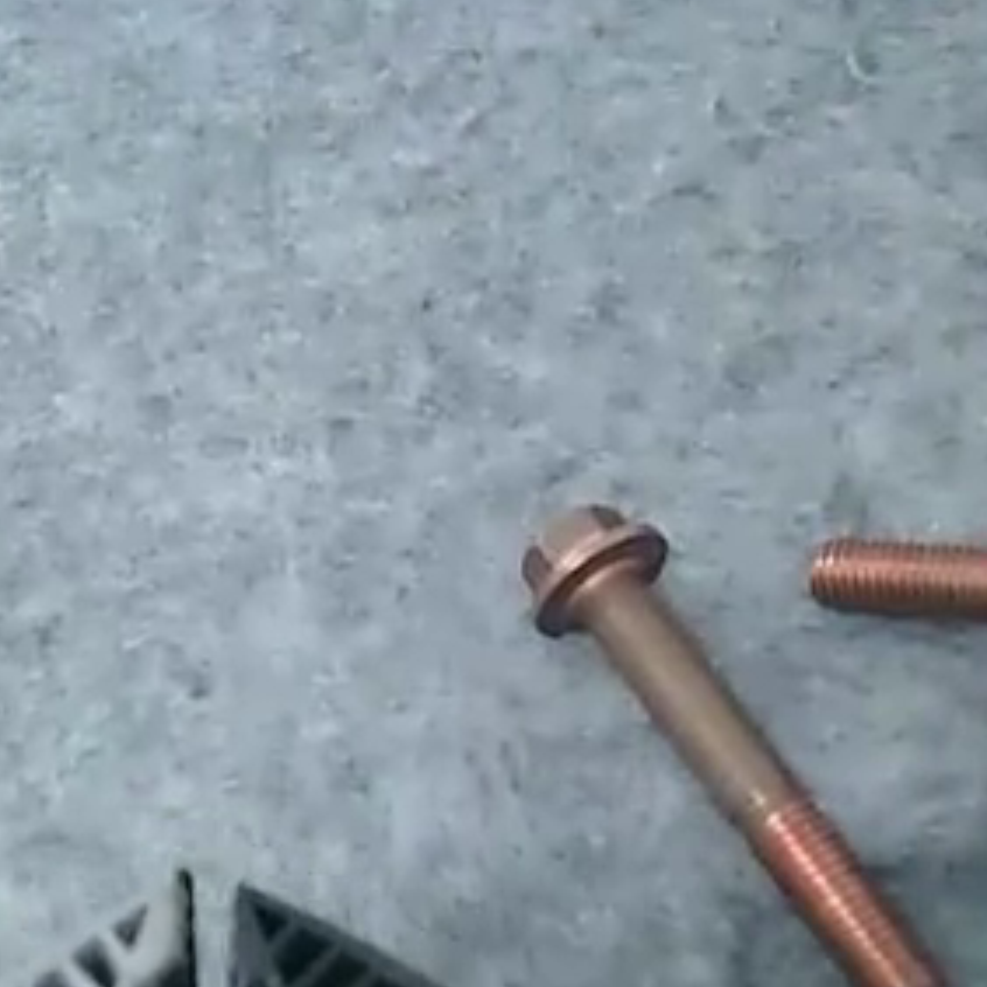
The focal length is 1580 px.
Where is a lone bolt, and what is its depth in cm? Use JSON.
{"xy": [733, 754], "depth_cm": 18.0}
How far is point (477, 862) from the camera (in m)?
0.190
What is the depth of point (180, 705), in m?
0.204
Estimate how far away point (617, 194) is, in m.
0.242
